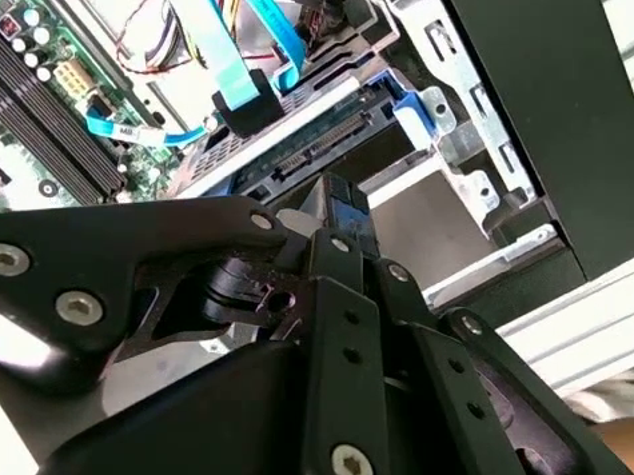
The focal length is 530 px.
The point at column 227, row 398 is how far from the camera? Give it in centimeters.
Around 7.3 cm.
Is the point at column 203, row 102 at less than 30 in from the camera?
Yes.
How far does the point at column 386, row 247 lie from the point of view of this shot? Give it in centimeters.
28.7 cm from the camera.
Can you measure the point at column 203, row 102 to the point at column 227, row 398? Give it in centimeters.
Estimated: 27.5 cm.
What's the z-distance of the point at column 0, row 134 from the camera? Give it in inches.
The depth is 12.4 in.
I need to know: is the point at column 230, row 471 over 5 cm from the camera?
Yes.
